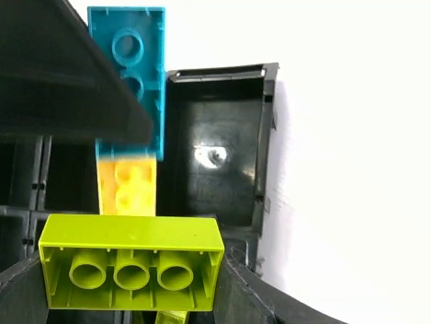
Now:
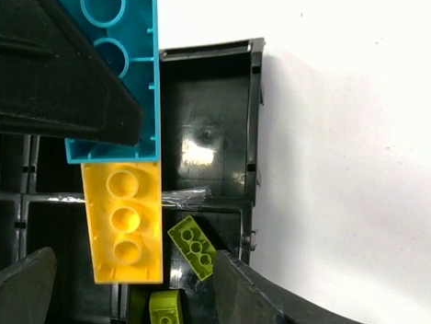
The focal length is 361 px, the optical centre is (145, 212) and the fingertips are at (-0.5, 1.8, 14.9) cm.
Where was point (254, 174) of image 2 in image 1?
[262, 203]
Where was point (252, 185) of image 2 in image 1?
[259, 215]
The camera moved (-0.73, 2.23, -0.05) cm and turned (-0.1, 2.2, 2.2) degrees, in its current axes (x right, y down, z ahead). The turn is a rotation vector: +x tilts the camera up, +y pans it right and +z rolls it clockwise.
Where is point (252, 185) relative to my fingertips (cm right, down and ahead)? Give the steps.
Same point in image 1: (259, 215)
Lens distortion: small
Corrected for the turn = (259, 215) rotated by (0.1, -2.2, -2.2) degrees = (244, 210)
Shift in y = 210 - 185 = 25 px
Pixels from centre = 210 - 212 = -2 px
Depth = (focal length * move down - pixels from centre * move ahead) / shift = (361 * 2.23 - (-2) * (-0.05)) / 25 = (805.03 - 0.1) / 25 = 804.93 / 25 = 32.2 cm
Right of the camera = (x - centre x) * depth / focal length = (252 - 145) * 32.2 / 361 = 9.5 cm
Down from the camera = (y - centre y) * depth / focal length = (185 - 212) * 32.2 / 361 = -2.4 cm
From the fingertips = (right, down, depth) - fingertips = (9.5, -2.4, 32.2) - (-0.5, 1.8, 14.9) = (10.0, -4.2, 17.3) cm
Between the fingers? no
